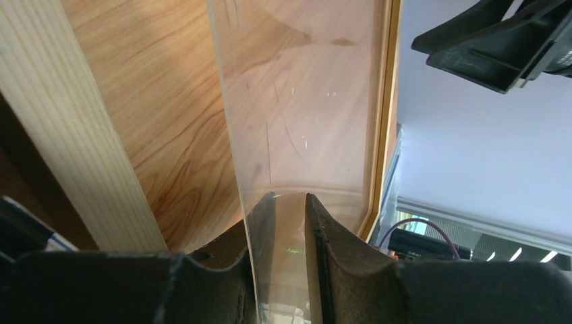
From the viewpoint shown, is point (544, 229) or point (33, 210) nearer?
point (33, 210)

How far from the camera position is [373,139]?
375 mm

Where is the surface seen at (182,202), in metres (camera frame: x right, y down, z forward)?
(-0.043, 0.015, 0.114)

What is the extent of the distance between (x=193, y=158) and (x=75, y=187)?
5.6 centimetres

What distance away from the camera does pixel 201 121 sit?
114 mm

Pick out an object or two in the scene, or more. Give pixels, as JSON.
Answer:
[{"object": "clear pane", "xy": [303, 101]}]

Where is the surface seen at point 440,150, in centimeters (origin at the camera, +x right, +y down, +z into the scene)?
(32.9, -3.0, 64.1)

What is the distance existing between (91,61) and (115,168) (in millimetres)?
32

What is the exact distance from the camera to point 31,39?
0.159ft

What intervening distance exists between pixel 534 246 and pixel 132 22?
0.932m

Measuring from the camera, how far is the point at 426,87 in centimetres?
53.1

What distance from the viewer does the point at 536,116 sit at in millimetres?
495

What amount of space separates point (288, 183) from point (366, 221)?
266 mm

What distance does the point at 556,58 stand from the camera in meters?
0.266

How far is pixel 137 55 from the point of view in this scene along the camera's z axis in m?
0.086

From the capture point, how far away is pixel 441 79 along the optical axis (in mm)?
506

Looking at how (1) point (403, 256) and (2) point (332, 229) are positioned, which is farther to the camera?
(1) point (403, 256)

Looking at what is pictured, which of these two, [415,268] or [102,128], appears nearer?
[415,268]
